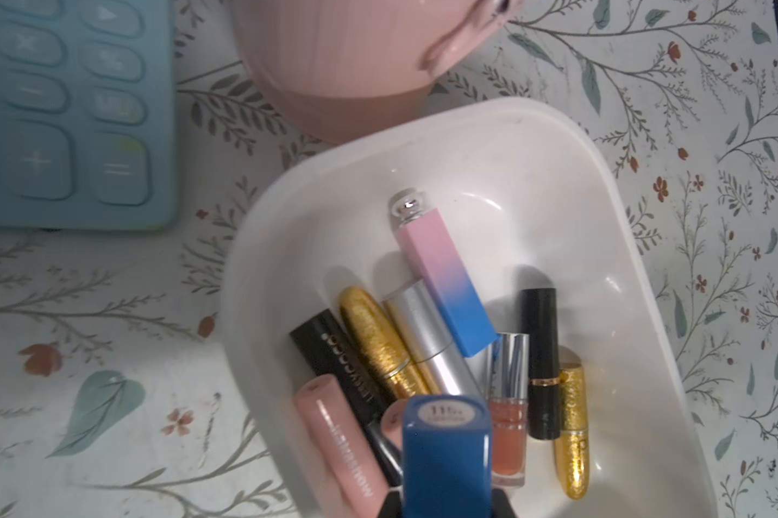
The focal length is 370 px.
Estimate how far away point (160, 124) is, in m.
0.134
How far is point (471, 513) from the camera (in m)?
0.071
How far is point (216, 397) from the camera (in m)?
0.154
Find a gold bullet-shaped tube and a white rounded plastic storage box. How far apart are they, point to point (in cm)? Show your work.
Gold bullet-shaped tube: at (374, 335), depth ≈ 16.0 cm
White rounded plastic storage box: at (504, 163), depth ≈ 18.0 cm
Offset in the image plane ≈ 9.9 cm
Depth offset = 18.0 - 16.0 = 2.0 cm
Straight-line distance = √(offset in the image plane² + depth offset²) = √(9.9² + 2.0²) = 10.1 cm
